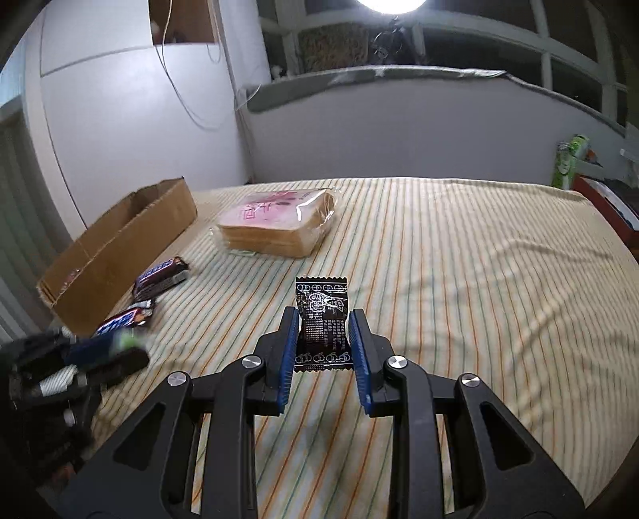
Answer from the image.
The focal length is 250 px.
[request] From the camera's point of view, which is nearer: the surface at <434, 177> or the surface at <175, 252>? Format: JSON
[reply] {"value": "surface at <175, 252>"}
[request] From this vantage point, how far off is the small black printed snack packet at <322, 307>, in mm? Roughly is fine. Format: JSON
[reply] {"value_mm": 112}
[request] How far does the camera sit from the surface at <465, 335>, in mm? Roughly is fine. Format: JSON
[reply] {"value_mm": 128}
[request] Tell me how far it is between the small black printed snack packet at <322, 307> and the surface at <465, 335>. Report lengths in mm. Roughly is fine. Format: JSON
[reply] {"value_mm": 94}
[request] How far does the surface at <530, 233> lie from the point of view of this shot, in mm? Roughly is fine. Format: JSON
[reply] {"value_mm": 185}
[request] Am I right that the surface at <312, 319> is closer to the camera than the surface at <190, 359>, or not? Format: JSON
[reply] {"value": true}
